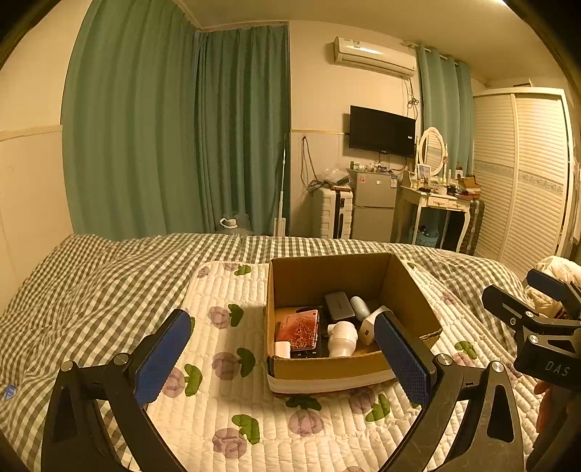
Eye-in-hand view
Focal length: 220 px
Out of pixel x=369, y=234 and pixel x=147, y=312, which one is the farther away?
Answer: Pixel x=369, y=234
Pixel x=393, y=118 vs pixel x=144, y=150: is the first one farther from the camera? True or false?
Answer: True
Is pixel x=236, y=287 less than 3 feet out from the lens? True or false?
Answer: True
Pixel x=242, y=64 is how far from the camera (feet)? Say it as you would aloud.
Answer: Five feet
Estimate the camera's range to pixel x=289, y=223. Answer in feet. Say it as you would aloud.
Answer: Seven feet
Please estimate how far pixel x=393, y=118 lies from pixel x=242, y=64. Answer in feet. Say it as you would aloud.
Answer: Five feet
